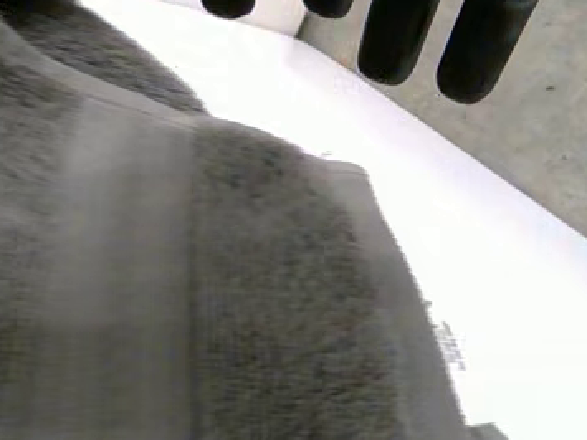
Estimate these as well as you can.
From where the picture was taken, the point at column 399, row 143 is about 640 mm away.
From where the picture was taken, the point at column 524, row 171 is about 687 mm away.
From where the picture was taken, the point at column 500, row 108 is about 707 mm away.
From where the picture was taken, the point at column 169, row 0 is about 755 mm away.
